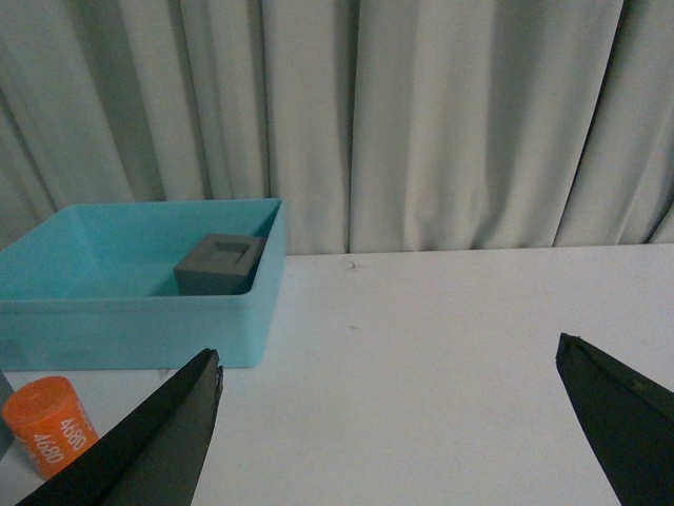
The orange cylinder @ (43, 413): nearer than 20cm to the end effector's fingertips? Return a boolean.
false
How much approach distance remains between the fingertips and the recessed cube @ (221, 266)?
33.7cm
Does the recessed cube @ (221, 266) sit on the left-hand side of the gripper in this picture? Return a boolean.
true
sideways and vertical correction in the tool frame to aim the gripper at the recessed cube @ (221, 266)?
left by 14.3cm, down by 18.1cm
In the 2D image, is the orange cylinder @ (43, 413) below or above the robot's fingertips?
below
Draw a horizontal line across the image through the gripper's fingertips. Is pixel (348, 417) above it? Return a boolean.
false
